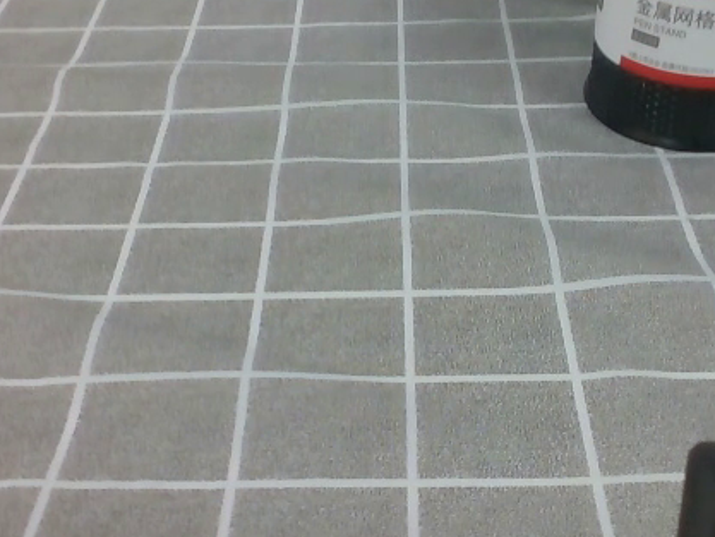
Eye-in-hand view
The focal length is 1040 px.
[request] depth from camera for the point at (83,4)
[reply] Approximately 52.7 centimeters.
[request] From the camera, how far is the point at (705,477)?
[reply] Approximately 10.7 centimeters.
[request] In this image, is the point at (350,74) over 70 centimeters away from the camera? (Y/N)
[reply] N.
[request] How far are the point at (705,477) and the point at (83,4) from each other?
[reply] Approximately 47.9 centimeters.
